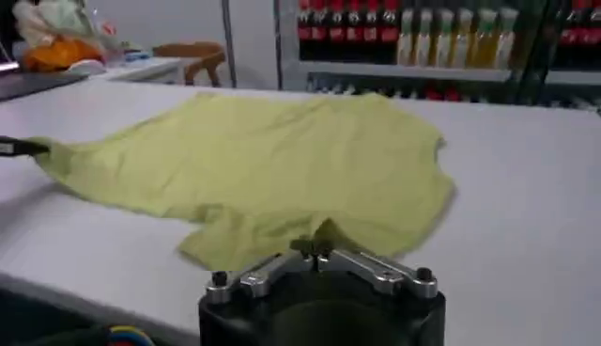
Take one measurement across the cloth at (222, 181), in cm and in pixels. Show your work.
Actual size ~ 47.8 cm
Endpoints: (59, 181), (451, 181)
Size in pixels = 451 - 59 = 392 px
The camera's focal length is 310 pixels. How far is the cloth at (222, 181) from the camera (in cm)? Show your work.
Depth = focal length * actual size / size in pixels = 310 * 47.8 / 392 = 37.8 cm
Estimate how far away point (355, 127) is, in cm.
52.6
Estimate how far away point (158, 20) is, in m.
2.188
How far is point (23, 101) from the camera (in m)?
0.735
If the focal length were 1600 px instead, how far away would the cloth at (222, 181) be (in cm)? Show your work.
Depth = focal length * actual size / size in pixels = 1600 * 47.8 / 392 = 195.1 cm
